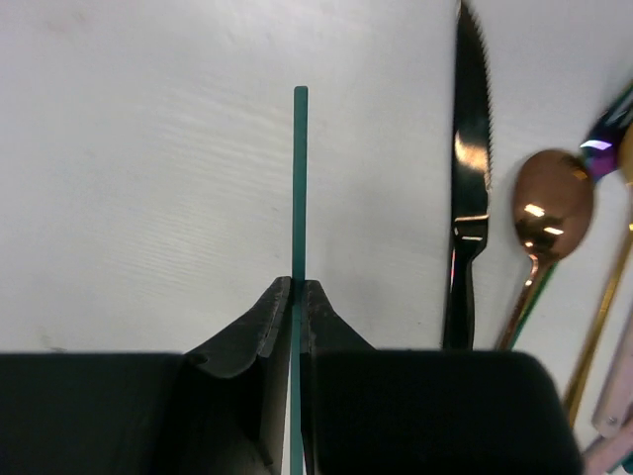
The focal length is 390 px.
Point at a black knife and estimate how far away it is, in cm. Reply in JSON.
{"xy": [471, 108], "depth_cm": 19.7}
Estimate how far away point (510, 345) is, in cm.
23.3
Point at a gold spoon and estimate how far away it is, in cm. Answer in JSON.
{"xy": [552, 200], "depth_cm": 19.9}
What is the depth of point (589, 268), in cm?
21.8
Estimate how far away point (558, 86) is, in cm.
19.4
